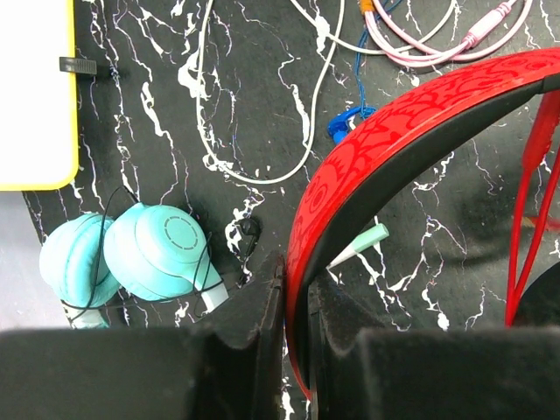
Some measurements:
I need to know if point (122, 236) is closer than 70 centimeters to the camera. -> Yep.
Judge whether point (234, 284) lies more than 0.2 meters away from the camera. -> Yep.
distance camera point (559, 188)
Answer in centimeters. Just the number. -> 25.9
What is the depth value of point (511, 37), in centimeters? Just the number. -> 25.4
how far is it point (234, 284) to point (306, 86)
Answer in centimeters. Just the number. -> 19.5
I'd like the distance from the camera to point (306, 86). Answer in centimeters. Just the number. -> 31.3
